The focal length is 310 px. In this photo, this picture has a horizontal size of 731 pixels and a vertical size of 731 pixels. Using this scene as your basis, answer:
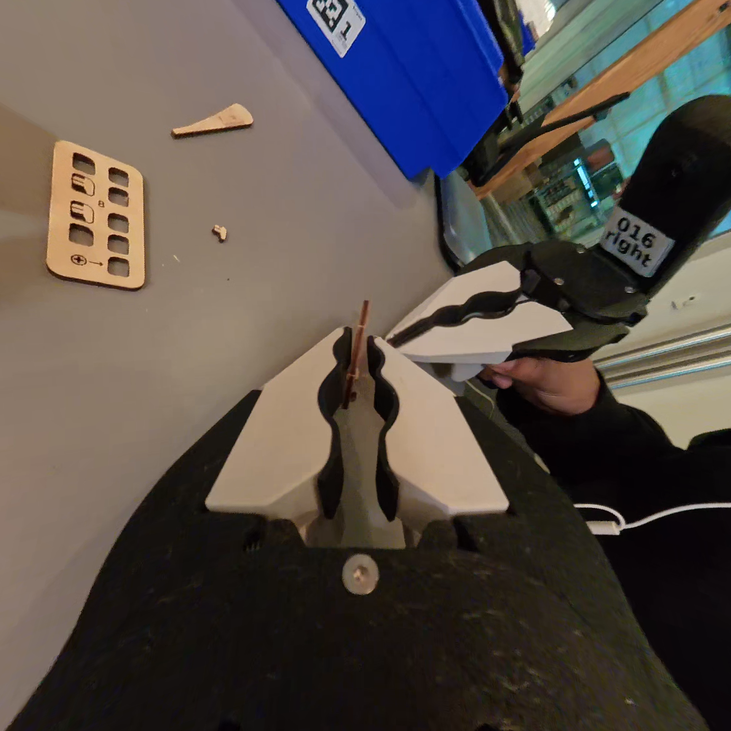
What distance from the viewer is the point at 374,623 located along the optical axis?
0.147 feet

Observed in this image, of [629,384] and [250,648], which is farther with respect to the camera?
[629,384]

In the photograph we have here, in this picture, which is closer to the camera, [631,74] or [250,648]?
[250,648]

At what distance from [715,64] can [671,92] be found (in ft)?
1.34

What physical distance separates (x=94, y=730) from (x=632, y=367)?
3319 millimetres

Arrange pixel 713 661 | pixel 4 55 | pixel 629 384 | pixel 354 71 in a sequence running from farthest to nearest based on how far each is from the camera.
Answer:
pixel 629 384
pixel 354 71
pixel 713 661
pixel 4 55

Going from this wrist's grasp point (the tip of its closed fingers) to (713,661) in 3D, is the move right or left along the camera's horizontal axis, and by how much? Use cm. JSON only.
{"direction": "right", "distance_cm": 15.5}

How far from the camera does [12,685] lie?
70 millimetres

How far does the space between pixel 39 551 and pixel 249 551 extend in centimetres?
6.8

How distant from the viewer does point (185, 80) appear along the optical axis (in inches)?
6.20

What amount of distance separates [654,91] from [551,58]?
1.51 meters

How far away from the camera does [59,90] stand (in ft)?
0.38

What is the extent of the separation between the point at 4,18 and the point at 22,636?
19.8cm

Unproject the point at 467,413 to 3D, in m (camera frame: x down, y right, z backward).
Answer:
(0.014, 0.029, -0.089)

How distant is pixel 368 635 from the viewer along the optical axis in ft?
0.14

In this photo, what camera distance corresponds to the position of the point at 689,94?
379.6 centimetres

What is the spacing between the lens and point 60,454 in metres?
0.09

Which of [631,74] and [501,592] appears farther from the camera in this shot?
[631,74]

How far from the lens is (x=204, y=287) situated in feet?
0.43

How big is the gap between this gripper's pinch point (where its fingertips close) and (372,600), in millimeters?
117

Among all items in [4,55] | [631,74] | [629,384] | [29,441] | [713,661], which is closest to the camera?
[29,441]

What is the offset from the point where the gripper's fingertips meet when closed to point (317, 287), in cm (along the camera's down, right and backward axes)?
(-3.1, -2.8, -2.6)

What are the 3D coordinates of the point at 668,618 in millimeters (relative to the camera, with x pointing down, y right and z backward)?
(129, 155, -157)

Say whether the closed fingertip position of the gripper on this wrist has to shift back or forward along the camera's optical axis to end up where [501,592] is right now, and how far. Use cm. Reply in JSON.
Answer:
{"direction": "back", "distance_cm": 10.4}

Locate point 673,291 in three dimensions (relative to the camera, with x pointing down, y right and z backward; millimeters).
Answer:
(-555, 2320, -2312)

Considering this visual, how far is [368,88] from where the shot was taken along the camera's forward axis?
268 millimetres
